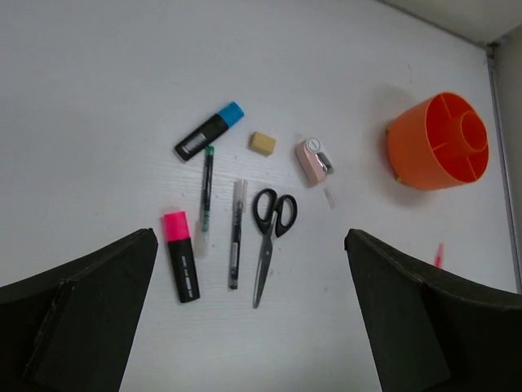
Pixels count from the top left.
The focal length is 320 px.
After a 90-degree counterclockwise rotation of the image, is the pink-and-black highlighter near (181, 256) positioned below or above the black-handled scissors near (268, 236)?
=> below
Which side of the pink-and-black highlighter near (181, 256), left or right as the camera sees it, would you poke so that it slides farther from the black-handled scissors near (268, 236)?
=> right
